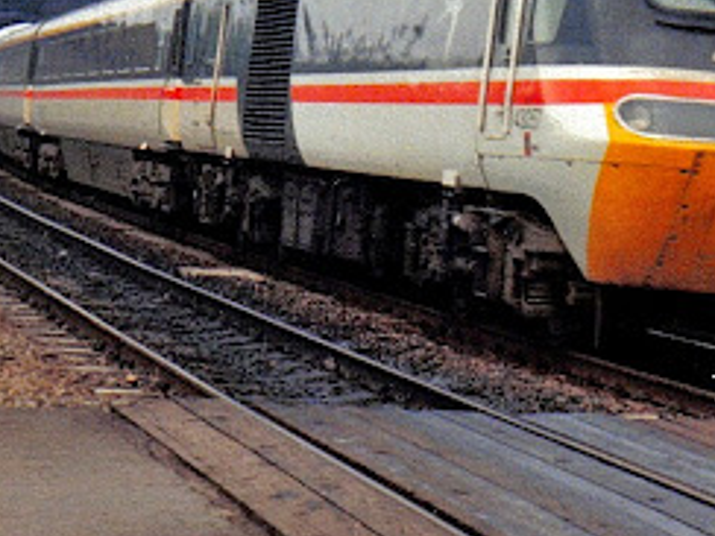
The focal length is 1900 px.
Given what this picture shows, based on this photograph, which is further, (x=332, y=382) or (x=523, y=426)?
(x=332, y=382)

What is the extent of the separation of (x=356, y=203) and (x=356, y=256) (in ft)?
1.63

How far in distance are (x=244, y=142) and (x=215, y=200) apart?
248 centimetres

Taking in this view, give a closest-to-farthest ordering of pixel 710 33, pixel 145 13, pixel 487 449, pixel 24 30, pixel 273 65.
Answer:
1. pixel 487 449
2. pixel 710 33
3. pixel 273 65
4. pixel 145 13
5. pixel 24 30

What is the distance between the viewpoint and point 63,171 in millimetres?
36176

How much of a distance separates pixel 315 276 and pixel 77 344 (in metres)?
5.25

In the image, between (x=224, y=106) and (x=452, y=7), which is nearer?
(x=452, y=7)

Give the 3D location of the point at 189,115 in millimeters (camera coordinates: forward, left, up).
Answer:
(23467, 2044, 1863)

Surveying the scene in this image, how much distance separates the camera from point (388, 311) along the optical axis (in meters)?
16.9

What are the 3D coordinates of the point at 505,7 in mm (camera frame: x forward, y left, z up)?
(13430, -1045, 1852)

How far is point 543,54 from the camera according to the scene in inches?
496

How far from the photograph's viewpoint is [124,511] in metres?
7.97

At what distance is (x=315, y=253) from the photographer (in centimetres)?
1920

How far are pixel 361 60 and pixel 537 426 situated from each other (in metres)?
6.86

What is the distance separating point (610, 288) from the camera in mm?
13134

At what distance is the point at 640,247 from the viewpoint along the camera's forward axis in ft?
39.4

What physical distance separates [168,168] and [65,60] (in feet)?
29.2

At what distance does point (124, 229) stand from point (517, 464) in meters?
18.9

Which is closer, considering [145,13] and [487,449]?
[487,449]

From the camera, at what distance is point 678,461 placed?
9440mm

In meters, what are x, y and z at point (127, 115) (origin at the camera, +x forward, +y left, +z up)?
(27.55, 3.27, 2.18)

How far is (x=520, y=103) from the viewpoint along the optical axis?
507 inches

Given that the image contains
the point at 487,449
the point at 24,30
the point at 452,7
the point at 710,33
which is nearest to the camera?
the point at 487,449
